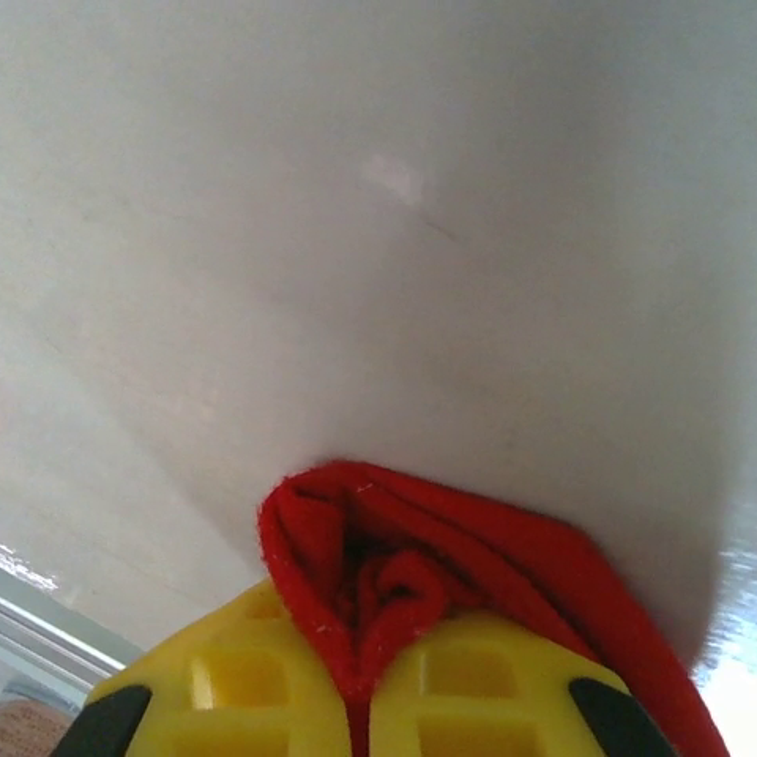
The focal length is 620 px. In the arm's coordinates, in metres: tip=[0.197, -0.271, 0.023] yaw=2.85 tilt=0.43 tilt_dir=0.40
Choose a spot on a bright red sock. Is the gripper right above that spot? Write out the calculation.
Bright red sock: at (472, 568)
Spot straight below the gripper: (372, 564)
Error right in the image ≈ 0.015 m
Error up in the image ≈ 0.018 m
Image right, in the arm's axes = (cos(yaw), sin(yaw)) = (cos(2.85), sin(2.85)) = (-0.958, 0.287)
Image up, in the arm's axes = (-sin(yaw), cos(yaw)) = (-0.287, -0.958)
Move = error right × image right + error up × image up = 0.015 × (-0.958, 0.287) + 0.018 × (-0.287, -0.958) = (-0.020, -0.013) m
Target = tip + move = (0.197, -0.271) + (-0.020, -0.013) = (0.177, -0.284) m
Distance to move = √((-0.020)² + (-0.013)²) = 0.024 m
Lined up (within 0.02 m)? 0.024 ≥ 0.02, so no
